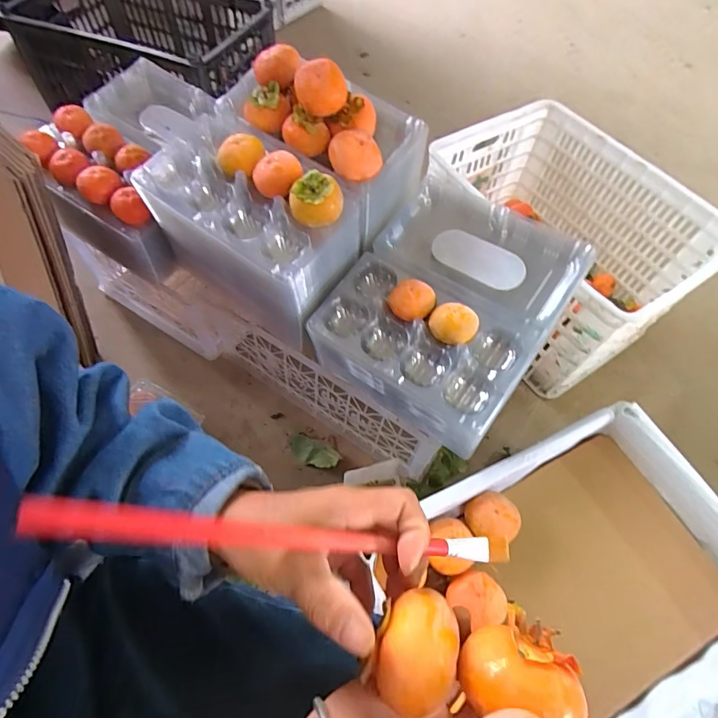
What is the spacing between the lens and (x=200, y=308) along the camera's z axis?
0.753 meters

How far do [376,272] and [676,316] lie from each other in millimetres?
709

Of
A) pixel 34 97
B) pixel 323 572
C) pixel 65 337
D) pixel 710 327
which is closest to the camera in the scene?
pixel 323 572

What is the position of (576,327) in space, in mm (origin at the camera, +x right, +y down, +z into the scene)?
(346, -51, 698)

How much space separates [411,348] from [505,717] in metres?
0.388

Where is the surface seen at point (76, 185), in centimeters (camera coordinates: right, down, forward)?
(-39.6, -24.3, 61.3)

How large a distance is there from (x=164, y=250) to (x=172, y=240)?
0.040 m

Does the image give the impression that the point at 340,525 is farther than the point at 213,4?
No

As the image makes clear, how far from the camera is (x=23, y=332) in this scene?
258mm

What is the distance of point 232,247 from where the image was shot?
1.688 feet

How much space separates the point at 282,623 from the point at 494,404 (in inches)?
12.32

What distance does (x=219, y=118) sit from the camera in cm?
58.7

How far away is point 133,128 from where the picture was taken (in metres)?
0.686

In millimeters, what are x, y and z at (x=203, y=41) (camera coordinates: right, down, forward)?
(-386, -786, 1086)

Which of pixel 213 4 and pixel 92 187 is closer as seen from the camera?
pixel 92 187

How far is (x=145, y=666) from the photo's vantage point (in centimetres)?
30.2

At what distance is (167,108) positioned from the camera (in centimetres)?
73.7

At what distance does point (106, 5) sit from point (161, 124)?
0.616m

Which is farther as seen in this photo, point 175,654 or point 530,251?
point 530,251

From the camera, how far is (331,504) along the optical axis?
256 mm

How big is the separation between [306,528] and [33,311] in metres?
0.212

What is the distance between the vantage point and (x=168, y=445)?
0.287 m

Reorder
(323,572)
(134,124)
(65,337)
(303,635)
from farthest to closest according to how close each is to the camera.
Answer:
(134,124), (303,635), (65,337), (323,572)
